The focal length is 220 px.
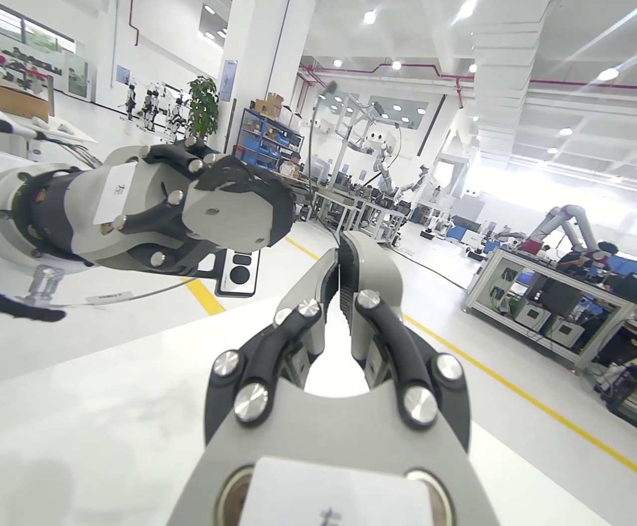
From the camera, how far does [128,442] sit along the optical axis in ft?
0.815

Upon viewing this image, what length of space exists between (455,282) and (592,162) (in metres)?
4.454

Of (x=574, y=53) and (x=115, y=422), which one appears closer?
(x=115, y=422)

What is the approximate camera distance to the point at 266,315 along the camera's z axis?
20.86 inches

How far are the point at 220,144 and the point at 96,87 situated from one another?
9.281 ft

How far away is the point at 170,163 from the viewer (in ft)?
0.425

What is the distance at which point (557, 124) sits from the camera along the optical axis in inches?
188.11

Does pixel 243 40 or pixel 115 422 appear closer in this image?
pixel 115 422

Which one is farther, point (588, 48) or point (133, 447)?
point (588, 48)

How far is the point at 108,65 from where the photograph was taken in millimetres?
4661

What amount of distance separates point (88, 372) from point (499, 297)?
11.518ft

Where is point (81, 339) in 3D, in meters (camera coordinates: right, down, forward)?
(-1.135, 0.414, 0.983)

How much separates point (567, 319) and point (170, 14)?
9092mm

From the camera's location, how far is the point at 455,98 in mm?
5480

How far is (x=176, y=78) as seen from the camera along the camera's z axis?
17.900ft

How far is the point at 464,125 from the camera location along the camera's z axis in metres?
5.822

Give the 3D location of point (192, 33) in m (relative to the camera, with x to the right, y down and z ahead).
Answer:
(-3.492, -5.117, 5.350)

